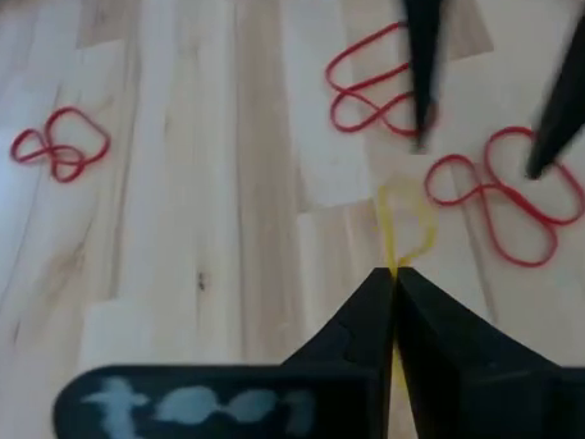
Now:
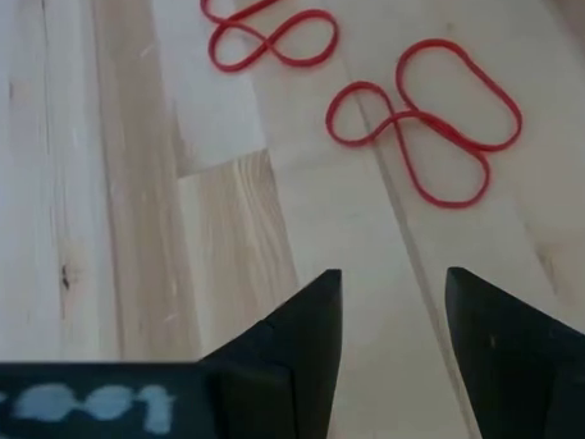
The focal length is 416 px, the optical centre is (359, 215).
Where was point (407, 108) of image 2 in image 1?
[492, 181]
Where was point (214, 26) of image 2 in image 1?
[335, 92]
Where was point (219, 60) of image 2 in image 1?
[338, 121]
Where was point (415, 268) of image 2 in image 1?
[489, 311]
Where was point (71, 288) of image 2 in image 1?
[205, 290]
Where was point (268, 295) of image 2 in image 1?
hidden
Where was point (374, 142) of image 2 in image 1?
[463, 205]
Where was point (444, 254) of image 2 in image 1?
[515, 304]
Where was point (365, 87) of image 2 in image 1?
[458, 159]
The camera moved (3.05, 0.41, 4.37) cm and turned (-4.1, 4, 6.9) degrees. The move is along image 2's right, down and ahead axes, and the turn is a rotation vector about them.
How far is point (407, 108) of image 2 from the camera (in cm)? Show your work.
Same point in image 1: (492, 181)
Lens distortion: small
With the camera's turn undone = (492, 181) rotated by (4.1, -4, -6.9) degrees = (455, 138)
Disparity in x = 455 - 407 = 48 px
Pixels from centre = 455 - 359 = 96 px
Depth = (focal length * move right - pixels from centre * move ahead) / disparity = (416 * 3.05 - 96 * 4.37) / 48 = (1268.8 - 419.52) / 48 = 849.28 / 48 = 17.7 cm
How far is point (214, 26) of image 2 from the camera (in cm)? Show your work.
Same point in image 1: (335, 92)
Lens distortion: small
With the camera's turn undone = (335, 92) rotated by (4.1, -4, -6.9) degrees = (288, 64)
Disparity in x = 288 - 214 = 74 px
Pixels from centre = 288 - 359 = -71 px
Depth = (focal length * move right - pixels from centre * move ahead) / disparity = (416 * 3.05 - (-71) * 4.37) / 74 = (1268.8 - (-310.27)) / 74 = 1579.07 / 74 = 21.3 cm
